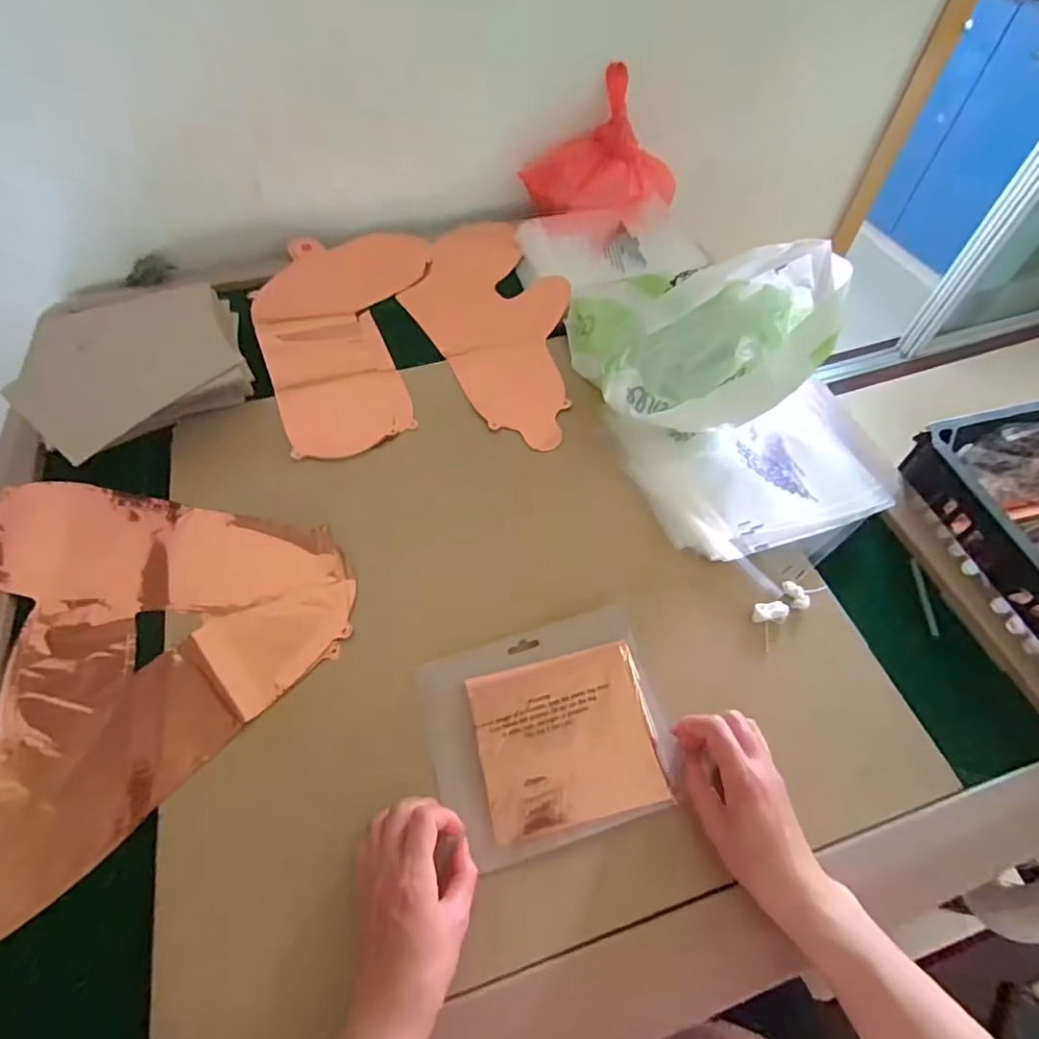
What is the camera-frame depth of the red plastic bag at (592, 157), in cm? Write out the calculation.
Edges: (519, 176), (673, 176)
Actual size across the view ≈ 22.6 cm
Size in the image = 673 − 519 = 154 px
Focal length ≈ 550 px
Depth = focal length × actual size / size in the image = 550 × 22.6 / 154 = 80.7 cm
